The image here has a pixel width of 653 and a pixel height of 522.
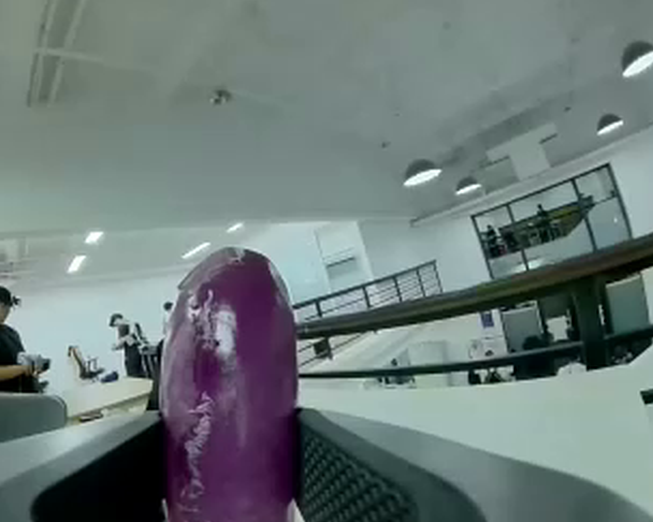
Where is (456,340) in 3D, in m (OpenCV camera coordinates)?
(3.419, 2.027, 8.471)

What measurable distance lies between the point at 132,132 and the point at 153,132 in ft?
0.782

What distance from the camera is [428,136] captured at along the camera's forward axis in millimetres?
5667

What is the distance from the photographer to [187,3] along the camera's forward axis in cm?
201.2

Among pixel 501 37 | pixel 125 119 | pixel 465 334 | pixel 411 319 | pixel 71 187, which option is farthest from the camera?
pixel 465 334

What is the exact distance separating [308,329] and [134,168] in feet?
8.365

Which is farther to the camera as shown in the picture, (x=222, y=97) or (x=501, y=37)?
(x=501, y=37)

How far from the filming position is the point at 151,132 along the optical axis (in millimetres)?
2858

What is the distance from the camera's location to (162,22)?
2049 mm

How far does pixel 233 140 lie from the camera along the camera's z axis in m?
3.643

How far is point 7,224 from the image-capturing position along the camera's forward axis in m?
1.760

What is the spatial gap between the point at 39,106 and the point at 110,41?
912 millimetres

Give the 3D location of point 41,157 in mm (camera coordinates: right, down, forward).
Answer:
(-2399, -928, 2031)

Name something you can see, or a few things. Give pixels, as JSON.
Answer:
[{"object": "purple eggplant", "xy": [230, 467]}]

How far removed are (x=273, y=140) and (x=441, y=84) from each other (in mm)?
2515

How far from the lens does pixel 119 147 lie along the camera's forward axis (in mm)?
2606

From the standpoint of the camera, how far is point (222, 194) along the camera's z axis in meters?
3.573

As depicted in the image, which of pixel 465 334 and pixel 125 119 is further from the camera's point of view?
pixel 465 334
